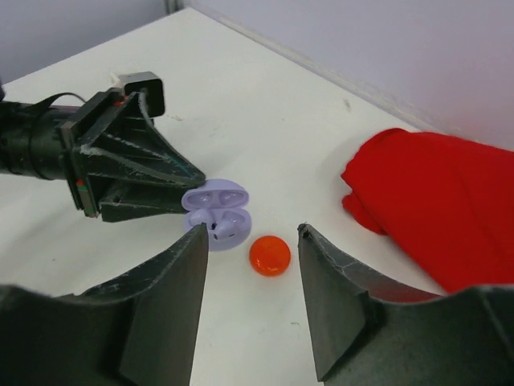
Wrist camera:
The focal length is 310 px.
Input: What is the distance between the camera and the red cloth at (432, 190)? A rough figure will do. Answer in a sentence.
Output: The distance from the camera to the red cloth at (432, 190) comes out to 37 centimeters.
Input: What is the Euclidean distance from the gripper fingertips to the lilac charging case at (223, 197)? A rough figure will do. Answer in a sentence.
Output: The gap from the gripper tips to the lilac charging case at (223, 197) is around 8 centimeters.
Input: Must the end effector translate rightward to align with the tiny lilac earbud at (202, 216)? Yes or no?
Output: No.
Input: Sideways distance, fingertips to the red cloth at (432, 190)? A rough figure will do. Answer in a sentence.
Output: The TCP must translate sideways to align with the red cloth at (432, 190), by 21 centimeters to the right.
Input: How far does the hand have to reach forward to get level with the tiny lilac earbud at (202, 216)? A rough figure will do. Answer in a sentence.
Output: In the pointing direction, the distance still to close between the jaws and the tiny lilac earbud at (202, 216) is 4 centimeters.
